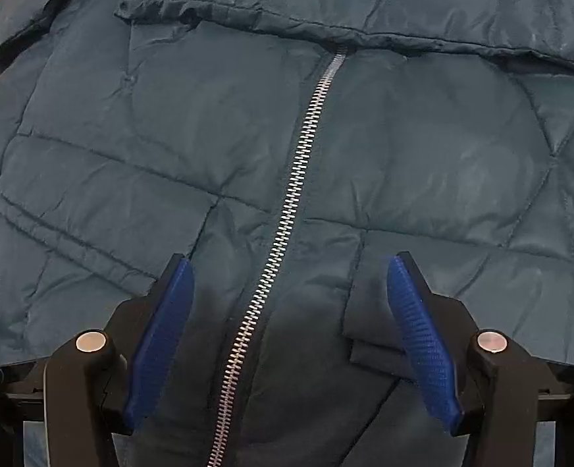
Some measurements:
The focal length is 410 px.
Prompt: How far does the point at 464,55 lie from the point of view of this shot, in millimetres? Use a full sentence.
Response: In camera coordinates, the point at 464,55 has a depth of 183 mm.

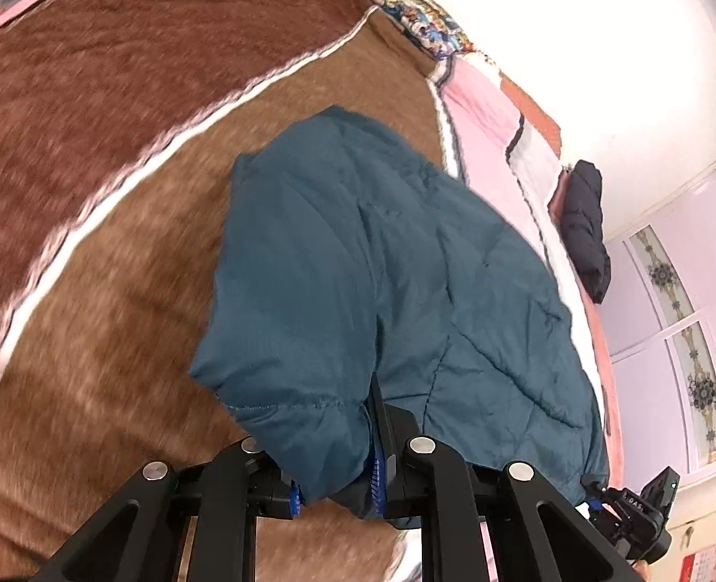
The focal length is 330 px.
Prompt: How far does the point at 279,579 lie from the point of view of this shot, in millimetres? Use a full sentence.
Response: In camera coordinates, the point at 279,579 has a depth of 128 mm.

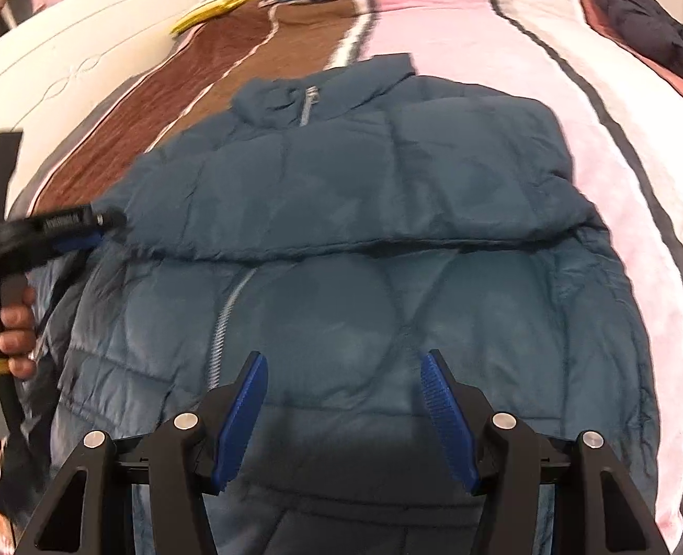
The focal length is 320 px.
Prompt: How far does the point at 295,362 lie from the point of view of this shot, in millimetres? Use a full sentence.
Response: In camera coordinates, the point at 295,362 has a depth of 175 mm.

